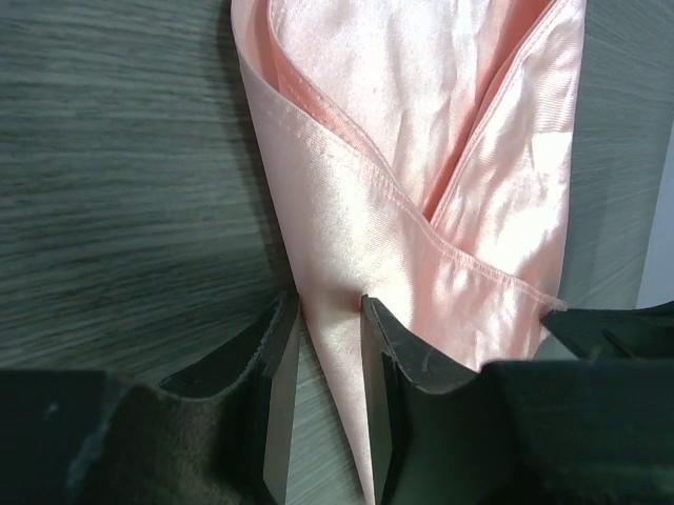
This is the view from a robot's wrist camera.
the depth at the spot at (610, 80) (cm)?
33.6 cm.
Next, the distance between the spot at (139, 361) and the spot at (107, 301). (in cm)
2.1 cm.
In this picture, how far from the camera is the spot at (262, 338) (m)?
0.100 m.
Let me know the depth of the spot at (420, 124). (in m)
0.180 m.
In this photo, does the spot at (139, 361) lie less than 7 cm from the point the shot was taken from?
No.
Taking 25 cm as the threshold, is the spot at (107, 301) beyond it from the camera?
No.
